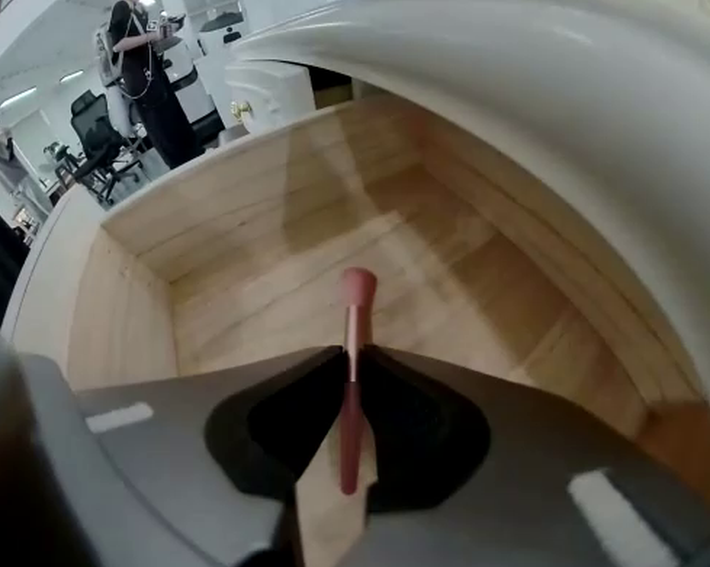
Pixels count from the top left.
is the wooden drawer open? Yes, the drawer is open and its inside is visible.
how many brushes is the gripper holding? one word one
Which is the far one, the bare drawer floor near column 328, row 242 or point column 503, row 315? the bare drawer floor near column 328, row 242
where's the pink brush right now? between the gripper's black fingertips
